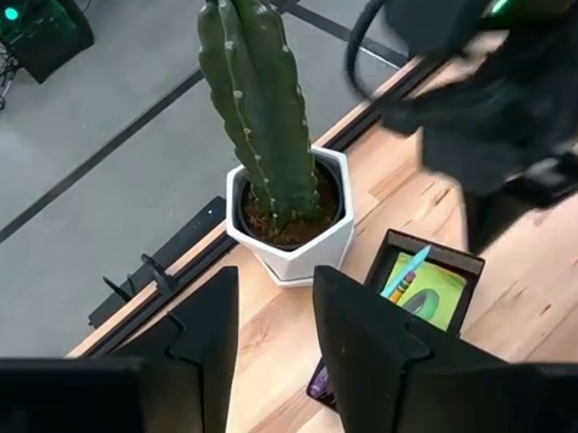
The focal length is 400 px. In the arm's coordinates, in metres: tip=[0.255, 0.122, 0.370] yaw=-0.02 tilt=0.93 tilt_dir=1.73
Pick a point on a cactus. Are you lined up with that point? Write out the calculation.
Cactus: pixel (258, 97)
Going straight down, the gripper lands at: (336, 417)
Gap right in the picture ≈ -0.020 m
Gap up in the picture ≈ 0.177 m
Picture right, in the arm's axes = (cos(yaw), sin(yaw)) = (cos(-0.02), sin(-0.02)) = (1.000, -0.020)
Picture up, in the arm's axes = (-sin(yaw), cos(yaw)) = (0.020, 1.000)
Move = gap right × picture right + gap up × picture up = -0.020 × (1.000, -0.020) + 0.177 × (0.020, 1.000) = (-0.016, 0.177) m
Goal = tip + move = (0.255, 0.122) + (-0.016, 0.177) = (0.239, 0.299) m
Length of the move = √((-0.016)² + 0.177²) = 0.178 m
Lined up (within 0.02 m)? 0.178 ≥ 0.02, so no
